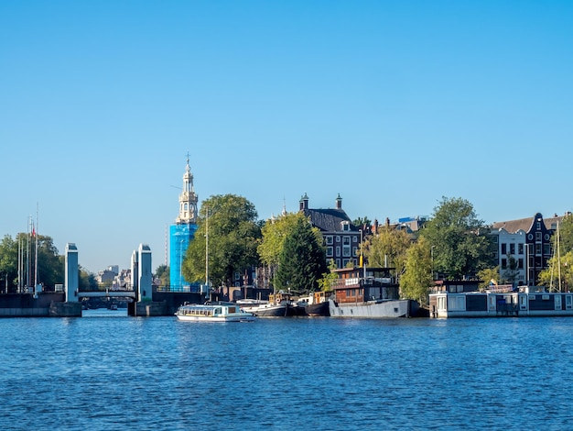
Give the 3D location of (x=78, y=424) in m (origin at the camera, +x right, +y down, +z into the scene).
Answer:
(-9.33, 9.33, 46.03)

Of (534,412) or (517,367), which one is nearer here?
(534,412)

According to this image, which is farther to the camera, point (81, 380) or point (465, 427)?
point (81, 380)

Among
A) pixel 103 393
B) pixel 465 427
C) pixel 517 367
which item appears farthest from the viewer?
pixel 517 367

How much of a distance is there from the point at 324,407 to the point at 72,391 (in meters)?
15.2

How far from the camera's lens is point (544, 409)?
162 feet

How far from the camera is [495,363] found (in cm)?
7044

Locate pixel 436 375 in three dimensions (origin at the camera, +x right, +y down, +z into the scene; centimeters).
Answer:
(918, 980, 6300)

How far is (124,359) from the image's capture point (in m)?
76.8

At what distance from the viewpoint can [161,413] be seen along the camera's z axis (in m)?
49.0

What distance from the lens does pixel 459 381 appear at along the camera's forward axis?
60125 millimetres

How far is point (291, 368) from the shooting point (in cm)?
6819

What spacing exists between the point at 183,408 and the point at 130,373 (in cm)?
1613

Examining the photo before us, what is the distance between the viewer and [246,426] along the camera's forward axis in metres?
45.1

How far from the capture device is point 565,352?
7869 centimetres

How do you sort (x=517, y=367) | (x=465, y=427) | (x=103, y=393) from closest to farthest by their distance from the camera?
1. (x=465, y=427)
2. (x=103, y=393)
3. (x=517, y=367)

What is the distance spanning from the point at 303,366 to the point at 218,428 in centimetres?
2489

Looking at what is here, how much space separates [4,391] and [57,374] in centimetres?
876

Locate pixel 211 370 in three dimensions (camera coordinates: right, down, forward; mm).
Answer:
(-4925, 10183, 67812)

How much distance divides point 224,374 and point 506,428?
80.5 ft

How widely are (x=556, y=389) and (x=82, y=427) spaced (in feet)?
86.6

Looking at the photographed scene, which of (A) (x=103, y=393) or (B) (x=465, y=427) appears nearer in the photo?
(B) (x=465, y=427)

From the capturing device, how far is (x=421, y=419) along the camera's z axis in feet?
153
